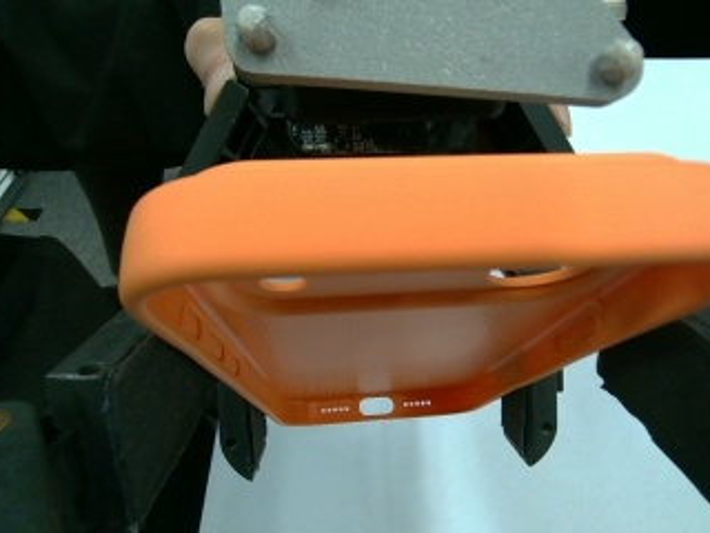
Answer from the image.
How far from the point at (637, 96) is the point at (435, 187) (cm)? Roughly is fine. Looks like 51 cm.
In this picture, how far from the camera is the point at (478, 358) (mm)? About 108 mm from the camera.
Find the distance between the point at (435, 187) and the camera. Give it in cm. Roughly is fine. Roughly 5 cm.
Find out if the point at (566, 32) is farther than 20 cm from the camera no
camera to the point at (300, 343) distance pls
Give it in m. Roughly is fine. 0.09 m from the camera.
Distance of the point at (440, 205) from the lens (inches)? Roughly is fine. About 2 in from the camera.
